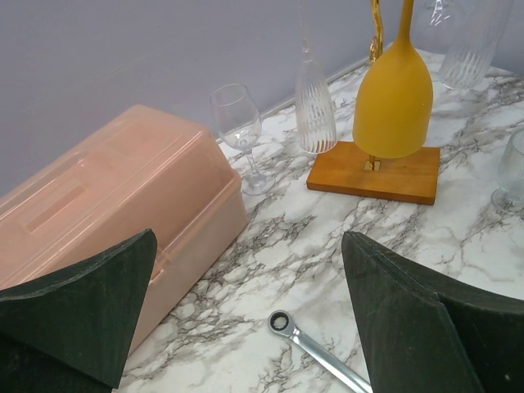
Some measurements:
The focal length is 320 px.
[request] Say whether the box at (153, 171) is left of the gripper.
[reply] Yes.
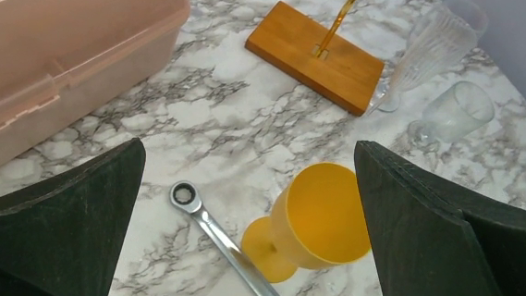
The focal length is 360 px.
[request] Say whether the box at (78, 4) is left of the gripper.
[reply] Yes.
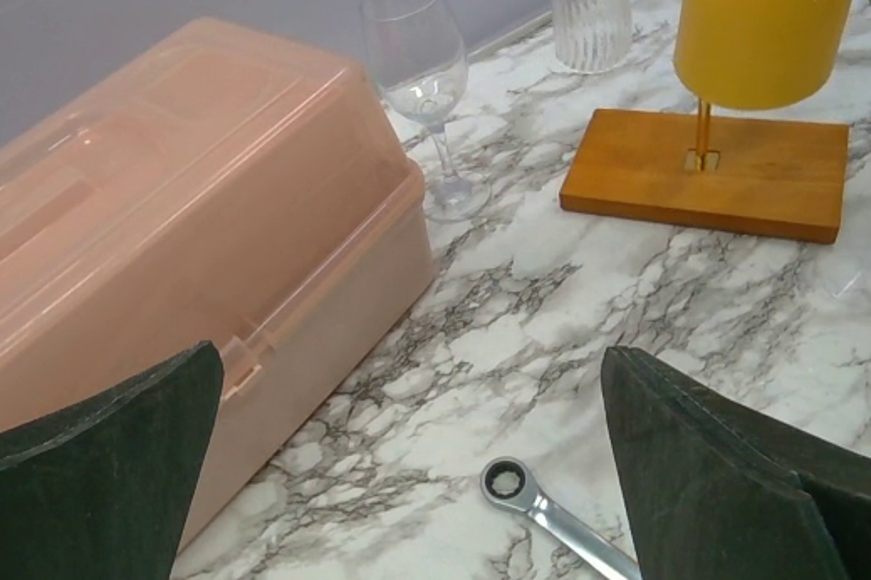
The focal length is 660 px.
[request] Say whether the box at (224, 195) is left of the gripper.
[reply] Yes.
